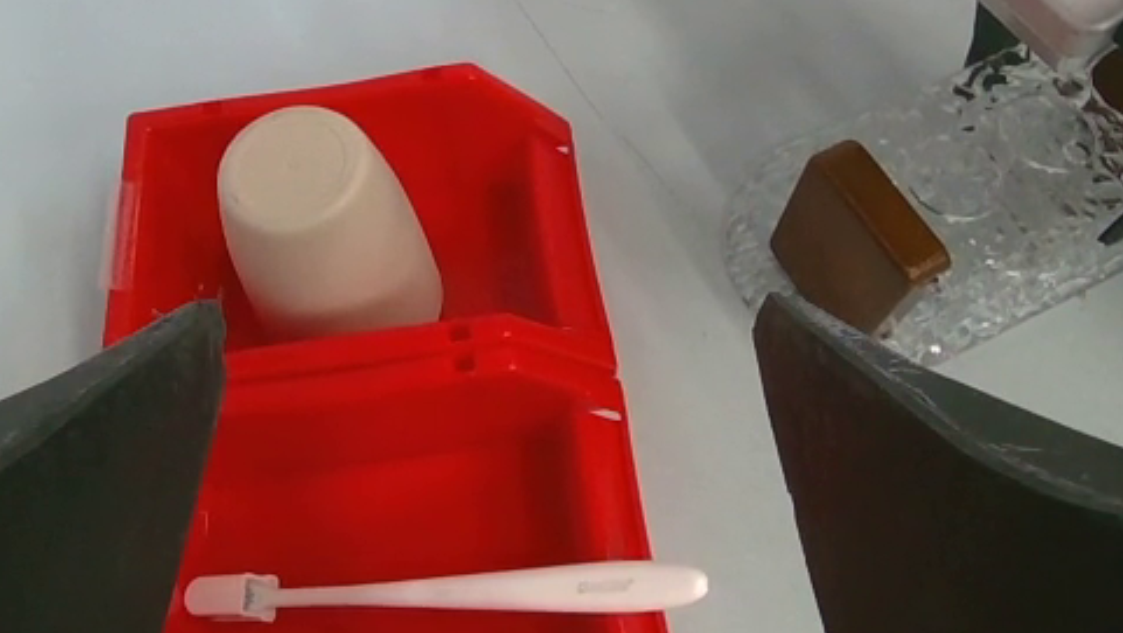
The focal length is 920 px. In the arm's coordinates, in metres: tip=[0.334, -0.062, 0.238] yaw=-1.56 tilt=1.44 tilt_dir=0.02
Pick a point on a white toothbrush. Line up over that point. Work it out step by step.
White toothbrush: pixel (447, 592)
Where the gripper would land: (541, 558)
Error right in the image ≈ -0.031 m
Error up in the image ≈ -0.009 m
Image right, in the arm's axes = (cos(yaw), sin(yaw)) = (cos(-1.56), sin(-1.56)) = (0.011, -1.000)
Image up, in the arm's axes = (-sin(yaw), cos(yaw)) = (1.000, 0.011)
Move = error right × image right + error up × image up = -0.031 × (0.011, -1.000) + (-0.009) × (1.000, 0.011) = (-0.009, 0.031) m
Goal = tip + move = (0.334, -0.062) + (-0.009, 0.031) = (0.325, -0.031) m
Distance to move = √((-0.009)² + 0.031²) = 0.032 m
Lined up before the move (within 0.02 m)? 0.032 ≥ 0.02, so no
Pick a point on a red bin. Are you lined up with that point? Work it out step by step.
Red bin: pixel (335, 94)
Where the gripper would land: (541, 558)
Error right in the image ≈ -0.081 m
Error up in the image ≈ 0.184 m
Image right, in the arm's axes = (cos(yaw), sin(yaw)) = (cos(-1.56), sin(-1.56)) = (0.011, -1.000)
Image up, in the arm's axes = (-sin(yaw), cos(yaw)) = (1.000, 0.011)
Move = error right × image right + error up × image up = -0.081 × (0.011, -1.000) + 0.184 × (1.000, 0.011) = (0.183, 0.083) m
Goal = tip + move = (0.334, -0.062) + (0.183, 0.083) = (0.517, 0.021) m
Distance to move = √(0.183² + 0.083²) = 0.201 m
Lined up (within 0.02 m)? 0.201 ≥ 0.02, so no
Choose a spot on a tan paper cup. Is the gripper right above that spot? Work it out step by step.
Tan paper cup: pixel (328, 223)
Where the gripper would land: (541, 558)
Error right in the image ≈ -0.072 m
Error up in the image ≈ 0.109 m
Image right, in the arm's axes = (cos(yaw), sin(yaw)) = (cos(-1.56), sin(-1.56)) = (0.011, -1.000)
Image up, in the arm's axes = (-sin(yaw), cos(yaw)) = (1.000, 0.011)
Move = error right × image right + error up × image up = -0.072 × (0.011, -1.000) + 0.109 × (1.000, 0.011) = (0.108, 0.073) m
Goal = tip + move = (0.334, -0.062) + (0.108, 0.073) = (0.442, 0.011) m
Distance to move = √(0.108² + 0.073²) = 0.130 m
Lined up (within 0.02 m)? 0.130 ≥ 0.02, so no
